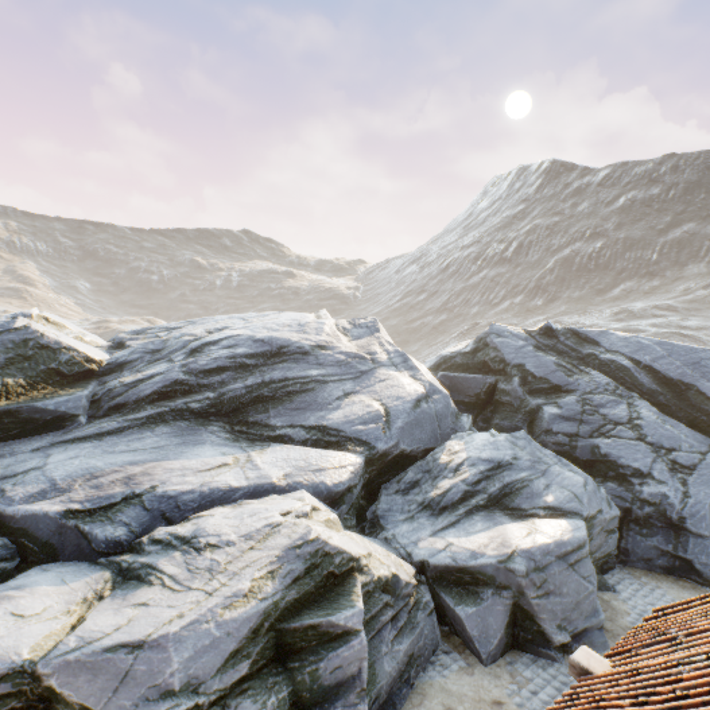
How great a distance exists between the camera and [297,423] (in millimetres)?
14868

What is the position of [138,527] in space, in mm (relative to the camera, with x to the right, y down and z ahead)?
(-4953, 3942, 10416)

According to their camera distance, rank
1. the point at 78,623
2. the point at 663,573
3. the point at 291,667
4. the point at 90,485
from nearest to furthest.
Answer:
the point at 291,667 < the point at 78,623 < the point at 90,485 < the point at 663,573

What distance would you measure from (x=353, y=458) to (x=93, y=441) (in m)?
8.41

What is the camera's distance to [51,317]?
2075 cm

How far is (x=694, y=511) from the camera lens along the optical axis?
13116 mm

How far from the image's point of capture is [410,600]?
10.0 metres

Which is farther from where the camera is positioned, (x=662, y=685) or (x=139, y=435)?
(x=139, y=435)

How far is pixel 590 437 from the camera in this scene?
51.6 feet

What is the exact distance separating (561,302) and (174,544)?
259 ft

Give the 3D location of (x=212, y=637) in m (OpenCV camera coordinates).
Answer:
(-2.06, 4.10, 6.62)

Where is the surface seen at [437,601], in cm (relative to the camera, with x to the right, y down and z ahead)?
(207, 611, 1095)

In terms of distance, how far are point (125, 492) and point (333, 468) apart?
16.8 feet

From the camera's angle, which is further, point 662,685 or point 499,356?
point 499,356

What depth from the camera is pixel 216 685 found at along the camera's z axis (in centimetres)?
638

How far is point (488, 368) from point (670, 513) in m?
9.53

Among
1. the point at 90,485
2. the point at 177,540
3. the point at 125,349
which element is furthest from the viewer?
the point at 125,349

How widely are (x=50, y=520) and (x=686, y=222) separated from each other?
96637 mm

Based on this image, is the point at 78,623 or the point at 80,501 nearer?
the point at 78,623

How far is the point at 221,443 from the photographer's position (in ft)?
46.2

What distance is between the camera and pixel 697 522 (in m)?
13.0

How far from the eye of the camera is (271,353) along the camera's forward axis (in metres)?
17.8

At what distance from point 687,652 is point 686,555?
10.8m
